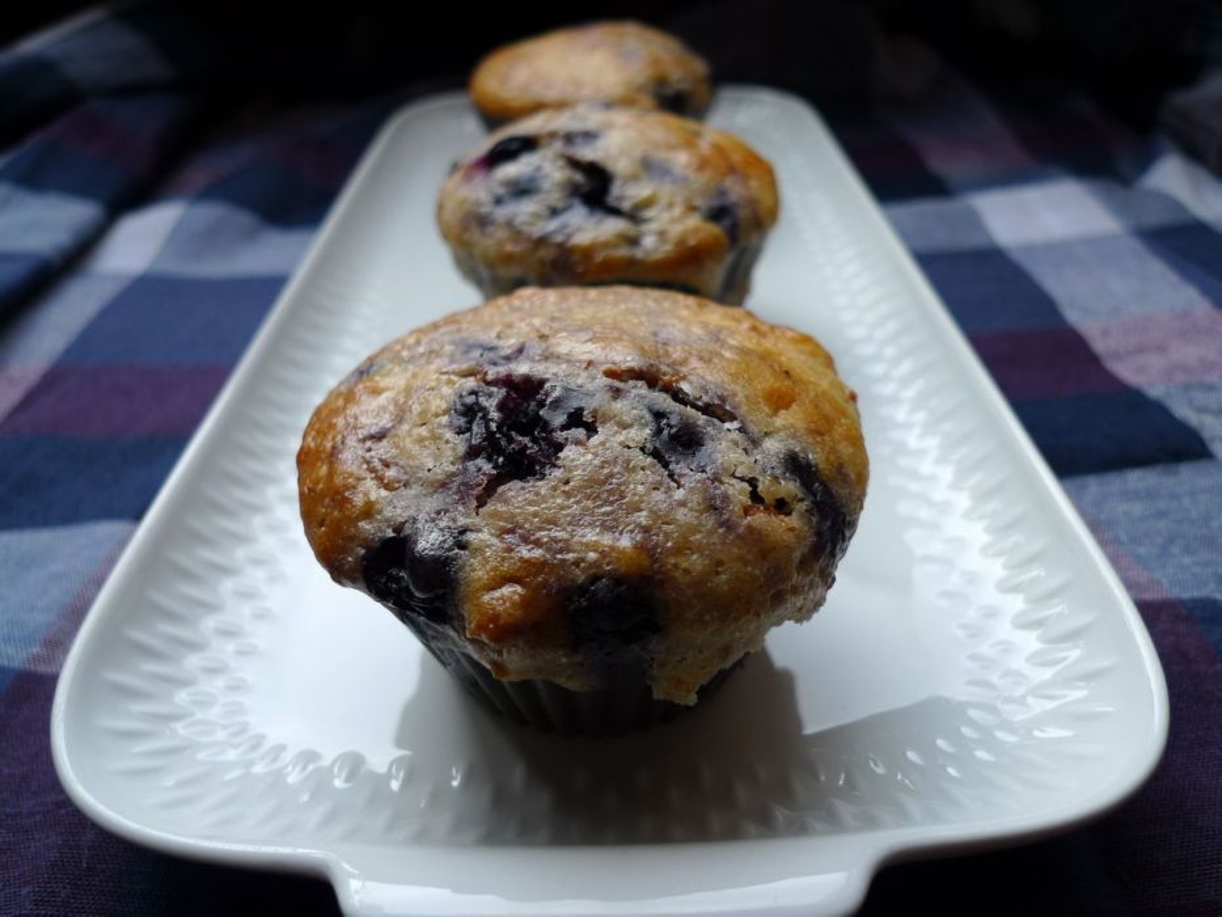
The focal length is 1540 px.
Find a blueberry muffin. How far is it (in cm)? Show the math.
Pixel: (588, 495)
Opposite edges: (301, 503), (863, 487)
Size in the image = √((863 − 301)² + (503 − 487)²) = 562 px
Physical size ≈ 7.1 cm
Distance = focal length × physical size / size in the image = 1540 × 7.1 / 562 = 19.5 cm
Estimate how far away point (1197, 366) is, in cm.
28.2
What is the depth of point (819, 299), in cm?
29.8
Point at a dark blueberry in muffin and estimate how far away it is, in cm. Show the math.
Pixel: (820, 506)
Opposite edges: (795, 452), (842, 556)
Size in the image = √((842 − 795)² + (556 − 452)²) = 114 px
Physical size ≈ 1.5 cm
Distance = focal length × physical size / size in the image = 1540 × 1.5 / 114 = 20.3 cm
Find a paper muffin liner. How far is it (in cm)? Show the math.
Pixel: (554, 698)
Opposite edges: (405, 622), (690, 709)
Size in the image = √((690 − 405)² + (709 − 622)²) = 298 px
Physical size ≈ 3.9 cm
Distance = focal length × physical size / size in the image = 1540 × 3.9 / 298 = 20.2 cm
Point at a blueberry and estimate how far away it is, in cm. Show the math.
Pixel: (516, 427)
Opposite edges: (462, 457), (579, 393)
Size in the image = √((579 − 462)² + (457 − 393)²) = 133 px
Physical size ≈ 1.7 cm
Distance = focal length × physical size / size in the image = 1540 × 1.7 / 133 = 19.7 cm
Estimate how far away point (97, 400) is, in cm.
28.6
